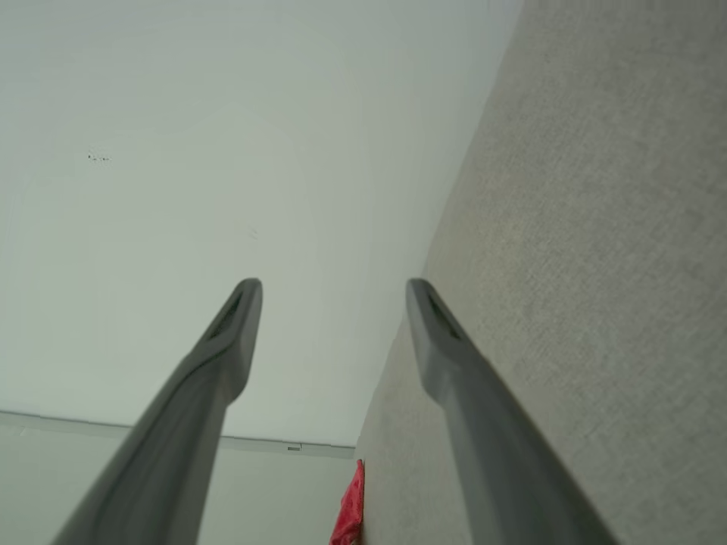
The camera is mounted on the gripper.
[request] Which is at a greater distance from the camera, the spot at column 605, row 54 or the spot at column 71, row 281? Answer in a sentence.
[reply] Out of the spot at column 605, row 54 and the spot at column 71, row 281, the one further from the camera is the spot at column 71, row 281.
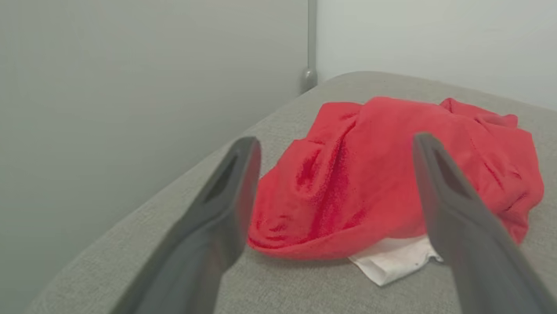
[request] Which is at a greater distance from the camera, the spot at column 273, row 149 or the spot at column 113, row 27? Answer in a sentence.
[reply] Out of the spot at column 273, row 149 and the spot at column 113, row 27, the one further from the camera is the spot at column 113, row 27.
